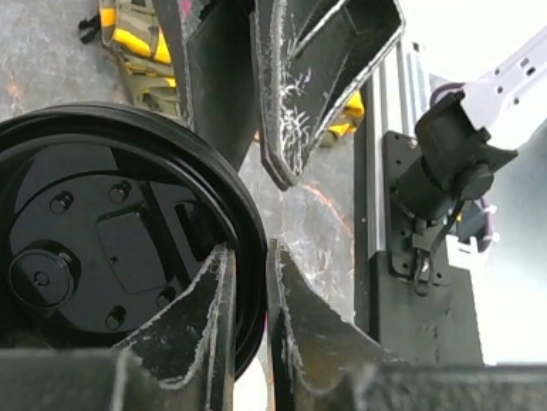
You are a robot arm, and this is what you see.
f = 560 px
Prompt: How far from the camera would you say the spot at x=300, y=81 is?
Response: 15.9 centimeters

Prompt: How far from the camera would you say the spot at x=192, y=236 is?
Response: 15.4 centimeters

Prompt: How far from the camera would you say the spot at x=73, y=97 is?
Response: 55.5 centimeters

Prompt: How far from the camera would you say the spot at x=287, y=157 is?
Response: 15.0 centimeters

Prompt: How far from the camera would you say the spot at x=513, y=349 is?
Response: 58.1 centimeters

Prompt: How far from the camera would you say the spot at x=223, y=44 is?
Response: 17.4 centimeters

